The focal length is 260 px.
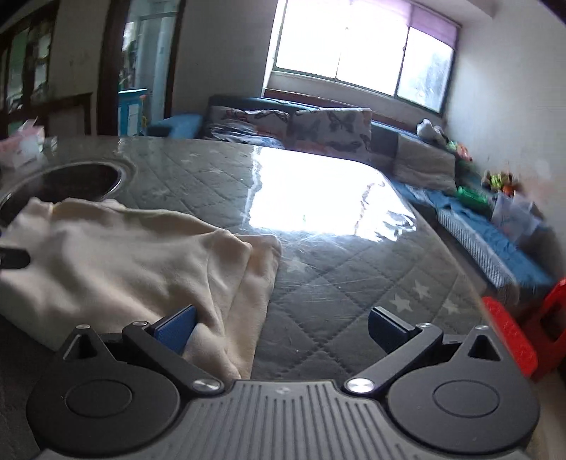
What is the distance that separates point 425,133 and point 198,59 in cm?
202.0

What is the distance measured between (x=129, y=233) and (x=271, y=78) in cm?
265.7

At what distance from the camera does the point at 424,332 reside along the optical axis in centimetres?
8.5

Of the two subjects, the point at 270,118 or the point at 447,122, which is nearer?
the point at 270,118

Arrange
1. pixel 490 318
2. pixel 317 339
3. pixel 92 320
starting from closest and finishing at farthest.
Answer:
1. pixel 92 320
2. pixel 317 339
3. pixel 490 318

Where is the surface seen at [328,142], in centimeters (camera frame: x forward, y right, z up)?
(180.7, 32.6, 75.8)

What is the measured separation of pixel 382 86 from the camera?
2.347 metres

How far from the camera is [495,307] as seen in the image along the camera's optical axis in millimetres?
538

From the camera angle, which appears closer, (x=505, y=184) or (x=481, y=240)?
(x=481, y=240)

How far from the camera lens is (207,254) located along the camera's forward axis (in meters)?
0.188

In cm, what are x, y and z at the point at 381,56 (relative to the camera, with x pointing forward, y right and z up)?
(214.3, 105.6, 205.1)

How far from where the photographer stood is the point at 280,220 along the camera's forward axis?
0.297m

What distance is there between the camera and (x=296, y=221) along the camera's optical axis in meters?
0.304

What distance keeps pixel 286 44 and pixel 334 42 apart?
0.513 metres

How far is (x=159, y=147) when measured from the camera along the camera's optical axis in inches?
19.23

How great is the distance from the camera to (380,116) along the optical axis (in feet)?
7.345

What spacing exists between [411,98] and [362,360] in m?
3.152
